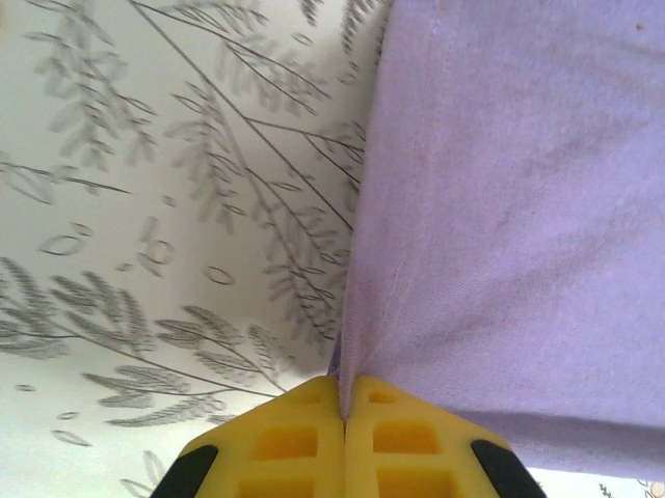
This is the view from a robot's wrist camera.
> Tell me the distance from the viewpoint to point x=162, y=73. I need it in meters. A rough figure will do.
~0.11 m
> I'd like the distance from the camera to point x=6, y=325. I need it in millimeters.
~101 mm
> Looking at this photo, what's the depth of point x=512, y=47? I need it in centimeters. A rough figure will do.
~13 cm
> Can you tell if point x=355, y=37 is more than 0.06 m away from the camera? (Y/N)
Y
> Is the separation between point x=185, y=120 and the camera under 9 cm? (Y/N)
N
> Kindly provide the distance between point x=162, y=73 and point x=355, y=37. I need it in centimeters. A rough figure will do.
~6 cm
